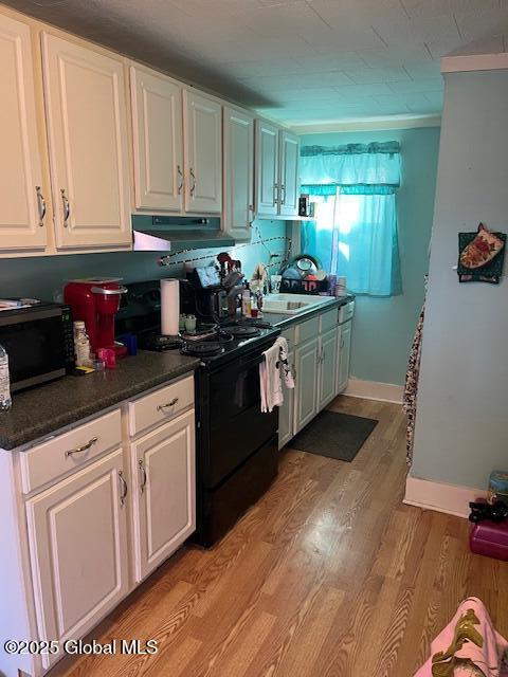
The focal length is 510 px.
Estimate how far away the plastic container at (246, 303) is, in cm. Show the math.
Edges: (246, 286), (246, 317)
True size ~ 20.0 cm
Apparent size = 317 - 286 = 31 px
Depth = focal length * true size / apparent size = 510 * 20.0 / 31 = 329.0 cm
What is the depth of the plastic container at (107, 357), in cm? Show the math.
Edges: (107, 348), (107, 369)
True size ~ 8.6 cm
Apparent size = 369 - 348 = 21 px
Depth = focal length * true size / apparent size = 510 * 8.6 / 21 = 208.9 cm
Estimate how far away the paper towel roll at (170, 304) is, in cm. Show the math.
Edges: (170, 278), (169, 336)
True size ~ 29.7 cm
Apparent size = sqrt((170 - 169)**2 + (336 - 278)**2) = 58 px
Depth = focal length * true size / apparent size = 510 * 29.7 / 58 = 261.2 cm
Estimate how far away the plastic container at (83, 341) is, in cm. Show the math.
Edges: (80, 320), (83, 367)
True size ~ 18.7 cm
Apparent size = sqrt((83 - 80)**2 + (367 - 320)**2) = 47 px
Depth = focal length * true size / apparent size = 510 * 18.7 / 47 = 202.9 cm
